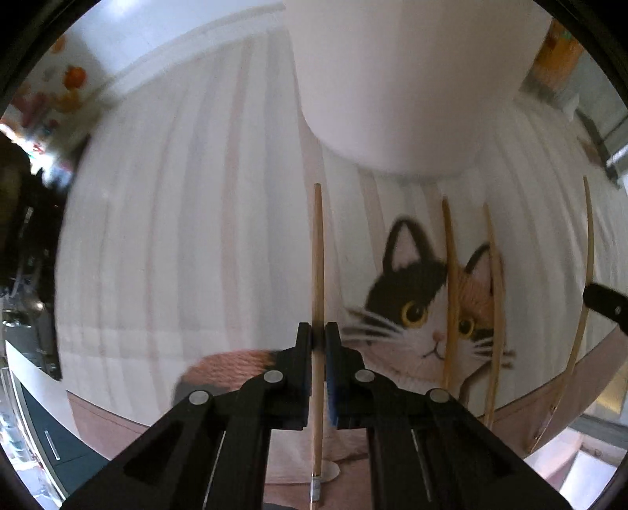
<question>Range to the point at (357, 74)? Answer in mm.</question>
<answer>84 millimetres</answer>
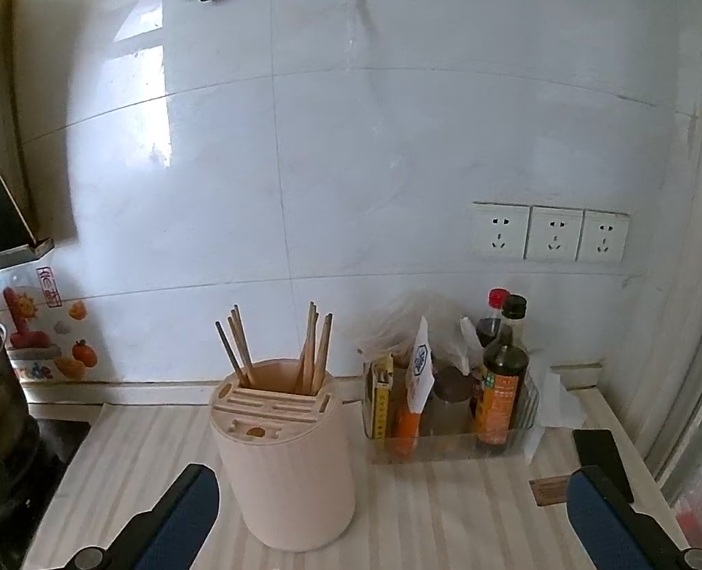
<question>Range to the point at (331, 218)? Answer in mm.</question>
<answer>589 millimetres</answer>
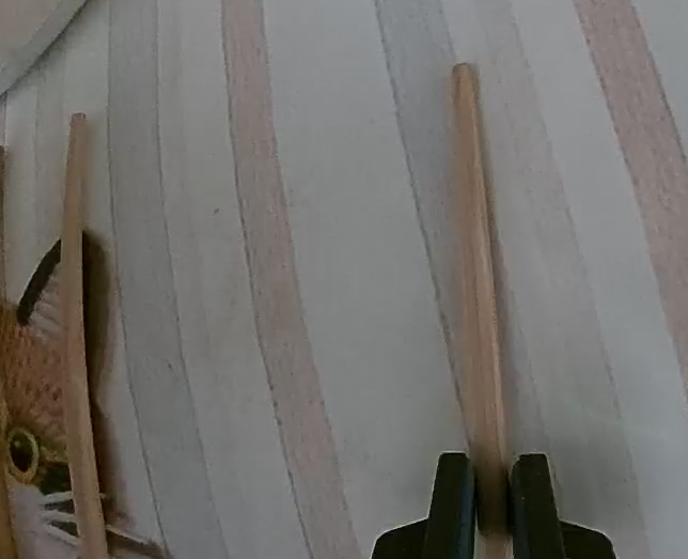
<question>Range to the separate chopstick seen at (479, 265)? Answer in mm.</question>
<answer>140 millimetres</answer>
